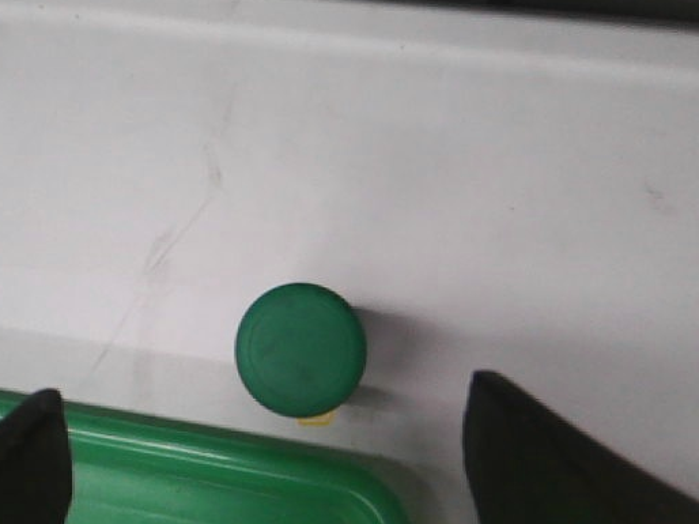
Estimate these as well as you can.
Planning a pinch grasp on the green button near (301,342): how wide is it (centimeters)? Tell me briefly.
Looks like 3.8 cm.
